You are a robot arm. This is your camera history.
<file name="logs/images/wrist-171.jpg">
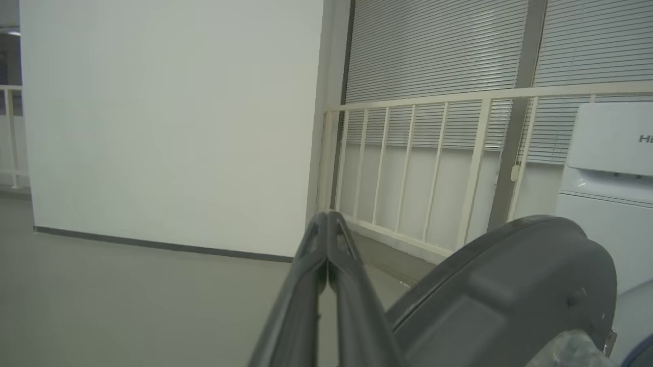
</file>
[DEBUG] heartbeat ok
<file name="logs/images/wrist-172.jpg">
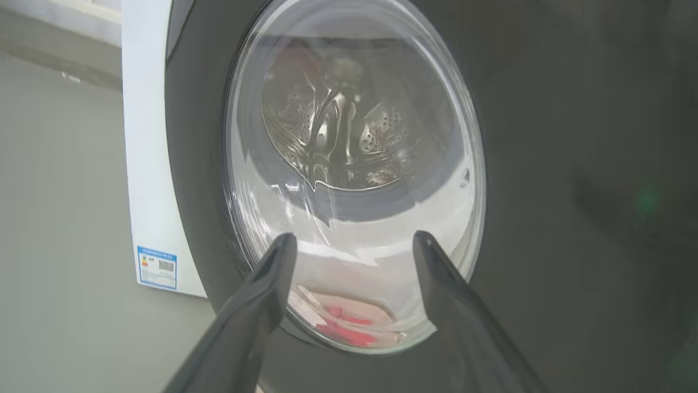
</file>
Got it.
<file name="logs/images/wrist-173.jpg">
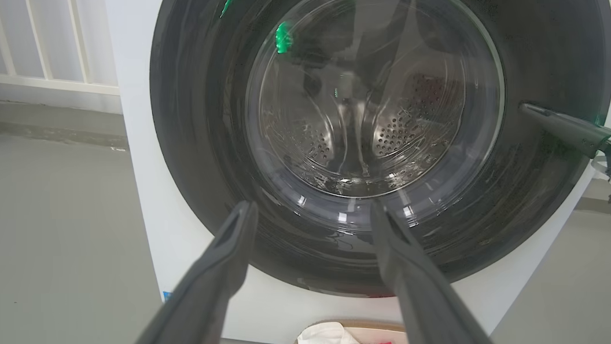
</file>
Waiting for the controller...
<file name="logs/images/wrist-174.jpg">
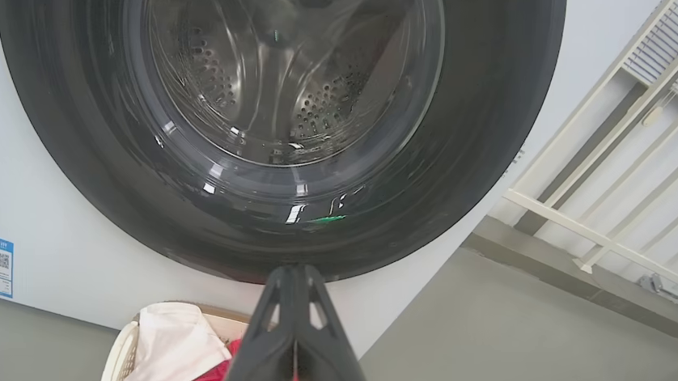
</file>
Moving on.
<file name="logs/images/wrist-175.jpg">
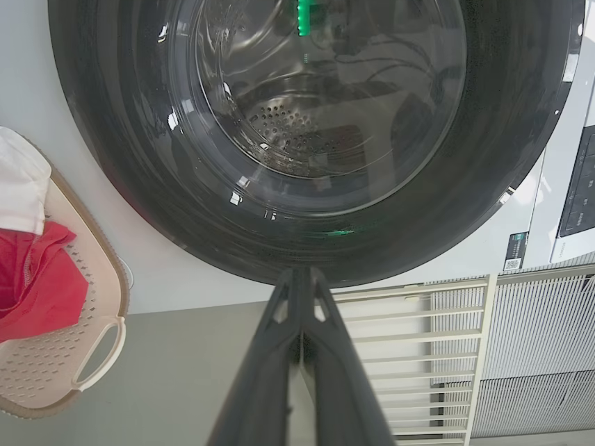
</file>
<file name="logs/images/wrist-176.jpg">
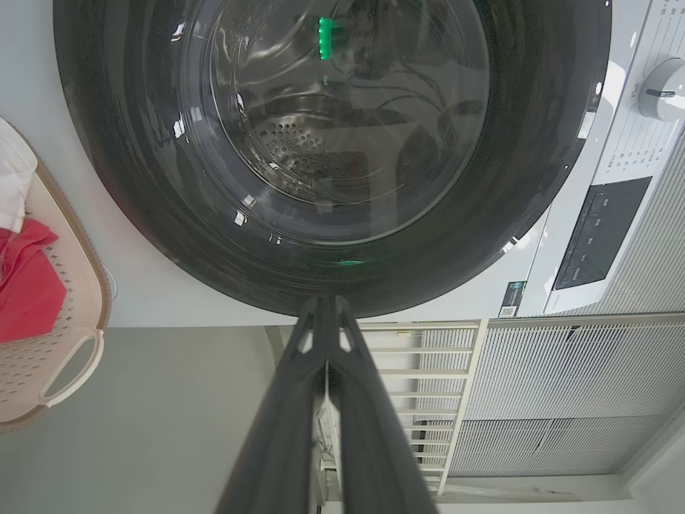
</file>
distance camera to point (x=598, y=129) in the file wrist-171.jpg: 338 mm
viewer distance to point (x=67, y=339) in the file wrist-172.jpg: 489 mm
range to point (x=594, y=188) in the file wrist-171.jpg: 343 mm
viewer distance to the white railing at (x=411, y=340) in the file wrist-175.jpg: 2023 mm
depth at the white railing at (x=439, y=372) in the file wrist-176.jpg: 2087 mm
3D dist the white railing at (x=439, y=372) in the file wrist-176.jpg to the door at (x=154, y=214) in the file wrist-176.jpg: 2017 mm
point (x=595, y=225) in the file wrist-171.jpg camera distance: 342 mm
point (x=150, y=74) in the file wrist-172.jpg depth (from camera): 364 mm
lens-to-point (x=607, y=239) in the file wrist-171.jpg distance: 332 mm
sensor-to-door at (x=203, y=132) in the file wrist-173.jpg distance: 336 mm
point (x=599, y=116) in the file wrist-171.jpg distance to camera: 338 mm
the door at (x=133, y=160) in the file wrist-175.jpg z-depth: 399 mm
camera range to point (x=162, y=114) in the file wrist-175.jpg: 390 mm
